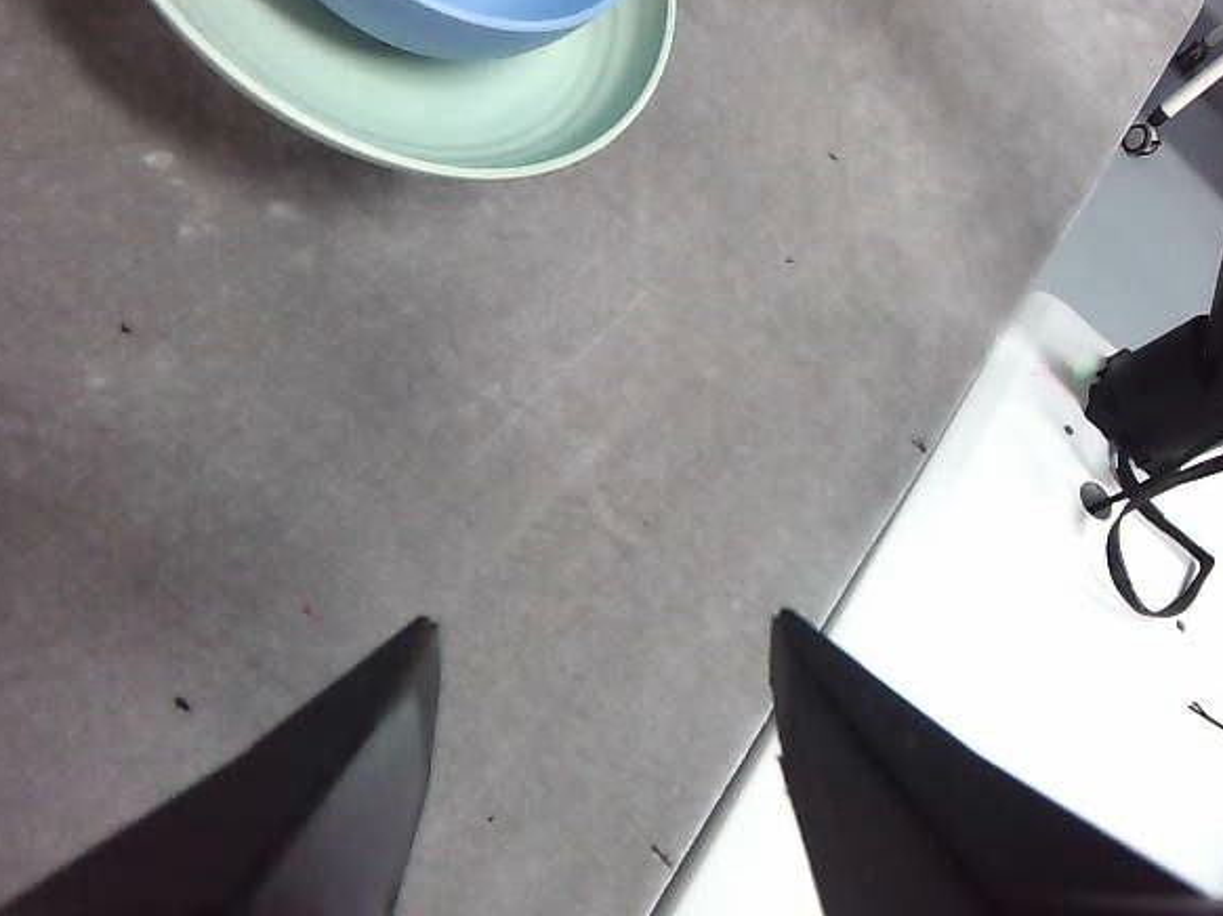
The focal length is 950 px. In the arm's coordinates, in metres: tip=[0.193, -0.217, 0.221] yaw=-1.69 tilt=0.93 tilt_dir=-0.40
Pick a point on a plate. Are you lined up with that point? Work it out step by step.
Plate: pixel (553, 106)
Going straight down, the gripper lands at: (379, 823)
Error right in the picture ≈ 0.032 m
Error up in the picture ≈ 0.265 m
Picture right, in the arm's axes = (cos(yaw), sin(yaw)) = (cos(-1.69), sin(-1.69)) = (-0.119, -0.993)
Picture up, in the arm's axes = (-sin(yaw), cos(yaw)) = (0.993, -0.119)
Move = error right × picture right + error up × picture up = 0.032 × (-0.119, -0.993) + 0.265 × (0.993, -0.119) = (0.259, -0.063) m
Target = tip + move = (0.193, -0.217) + (0.259, -0.063) = (0.452, -0.280) m
Distance to move = √(0.259² + (-0.063)²) = 0.267 m
Lined up (within 0.02 m)? 0.267 ≥ 0.02, so no
